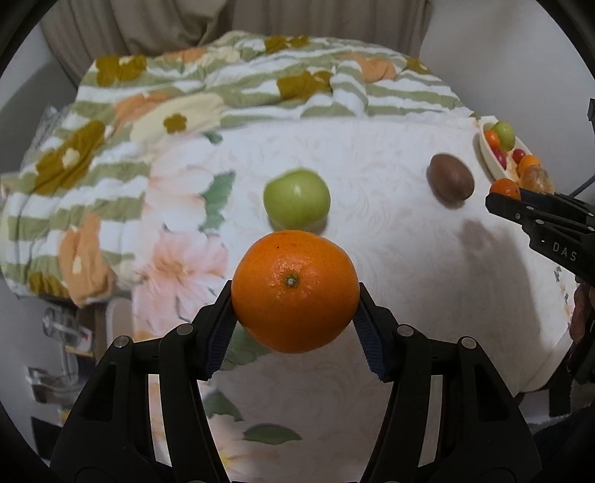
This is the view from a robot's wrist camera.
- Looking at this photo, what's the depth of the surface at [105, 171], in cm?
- About 45.3 cm
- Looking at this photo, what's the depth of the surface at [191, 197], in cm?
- About 21.3 cm
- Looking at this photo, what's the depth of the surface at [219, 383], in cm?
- About 13.9 cm
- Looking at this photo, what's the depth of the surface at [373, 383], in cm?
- About 14.2 cm
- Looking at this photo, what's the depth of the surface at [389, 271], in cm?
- About 18.5 cm
